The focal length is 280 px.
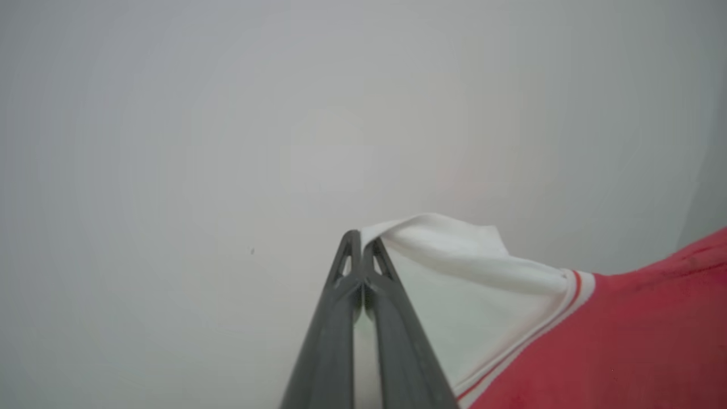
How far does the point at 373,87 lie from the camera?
0.348 metres

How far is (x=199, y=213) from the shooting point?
0.328 meters

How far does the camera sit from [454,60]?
0.363 meters

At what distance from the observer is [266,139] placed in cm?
33.4

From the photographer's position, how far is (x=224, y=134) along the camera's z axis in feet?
1.057

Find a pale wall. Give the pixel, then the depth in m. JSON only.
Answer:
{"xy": [283, 113], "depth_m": 0.334}

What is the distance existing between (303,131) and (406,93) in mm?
138

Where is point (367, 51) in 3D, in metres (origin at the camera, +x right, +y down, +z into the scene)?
(0.006, -0.179, 0.350)

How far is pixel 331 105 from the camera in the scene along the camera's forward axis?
341mm

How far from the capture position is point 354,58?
0.348 metres

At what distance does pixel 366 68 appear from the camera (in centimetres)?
34.8

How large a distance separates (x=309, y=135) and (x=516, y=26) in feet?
1.024

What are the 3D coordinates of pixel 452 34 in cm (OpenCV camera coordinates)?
(11.8, -21.1, 36.5)
